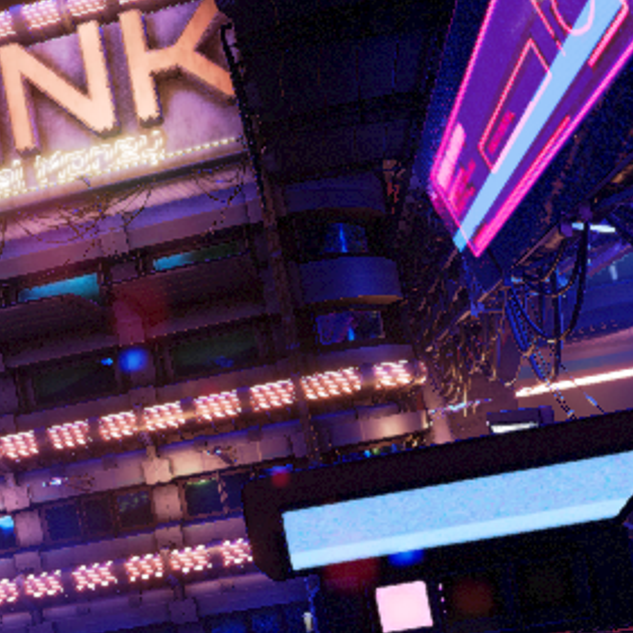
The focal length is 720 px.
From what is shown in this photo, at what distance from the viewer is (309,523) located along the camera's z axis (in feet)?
19.5

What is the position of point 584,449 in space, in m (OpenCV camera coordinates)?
(2.13, 1.11, 5.91)

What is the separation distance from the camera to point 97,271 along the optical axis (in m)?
24.8

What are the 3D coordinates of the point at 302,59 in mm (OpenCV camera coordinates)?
(-398, -5443, 17099)

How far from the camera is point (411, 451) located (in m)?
5.95

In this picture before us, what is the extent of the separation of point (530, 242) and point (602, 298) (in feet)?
101

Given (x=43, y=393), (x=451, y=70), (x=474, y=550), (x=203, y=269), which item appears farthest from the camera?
(x=43, y=393)

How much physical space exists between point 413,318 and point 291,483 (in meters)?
35.8

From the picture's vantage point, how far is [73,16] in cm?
2496

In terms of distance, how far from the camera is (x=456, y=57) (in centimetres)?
1587

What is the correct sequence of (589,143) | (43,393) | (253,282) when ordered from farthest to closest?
(43,393), (253,282), (589,143)

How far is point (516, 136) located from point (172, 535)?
15514 mm

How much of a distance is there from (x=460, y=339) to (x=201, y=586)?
44.6 feet

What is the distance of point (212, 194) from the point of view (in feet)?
80.3

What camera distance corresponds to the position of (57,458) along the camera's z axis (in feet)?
76.4

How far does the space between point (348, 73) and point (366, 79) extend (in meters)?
0.67

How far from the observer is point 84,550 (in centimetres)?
2270

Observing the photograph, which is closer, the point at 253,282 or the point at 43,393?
the point at 253,282

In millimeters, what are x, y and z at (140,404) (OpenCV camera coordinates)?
(-5680, 2891, 22585)

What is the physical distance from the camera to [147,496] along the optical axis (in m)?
23.6

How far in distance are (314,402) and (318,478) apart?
17.2 metres

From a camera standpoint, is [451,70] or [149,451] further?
[149,451]

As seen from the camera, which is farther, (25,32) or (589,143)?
(25,32)
